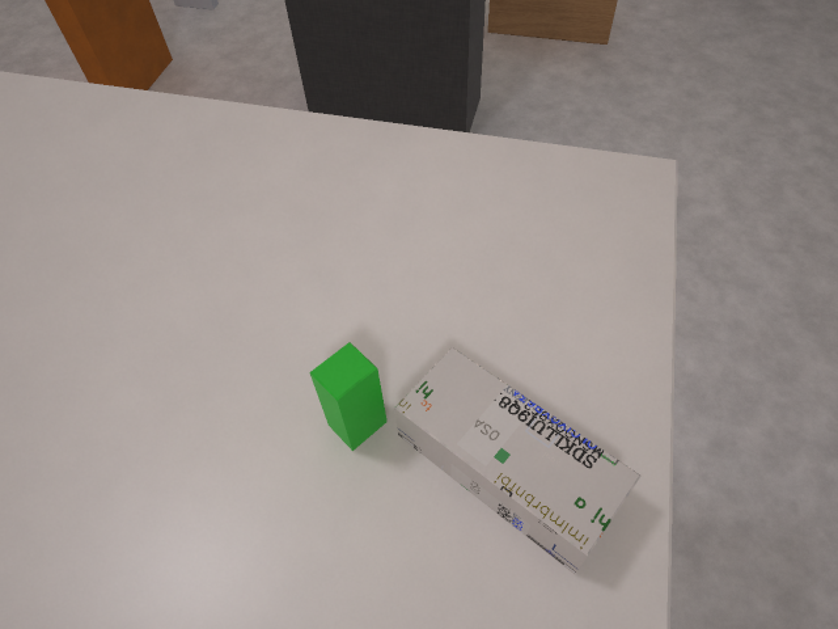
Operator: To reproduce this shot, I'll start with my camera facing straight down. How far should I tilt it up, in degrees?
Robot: 35
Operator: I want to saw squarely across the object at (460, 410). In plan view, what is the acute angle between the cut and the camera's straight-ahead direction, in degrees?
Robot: 40
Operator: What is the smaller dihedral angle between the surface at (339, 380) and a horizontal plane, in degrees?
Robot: 0
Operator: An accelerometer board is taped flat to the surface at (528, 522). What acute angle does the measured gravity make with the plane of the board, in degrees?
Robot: 0
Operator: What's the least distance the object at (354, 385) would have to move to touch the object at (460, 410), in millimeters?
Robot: 10
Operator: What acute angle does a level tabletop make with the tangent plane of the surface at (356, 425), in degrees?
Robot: 90
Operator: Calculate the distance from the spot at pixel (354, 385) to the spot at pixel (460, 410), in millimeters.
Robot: 53
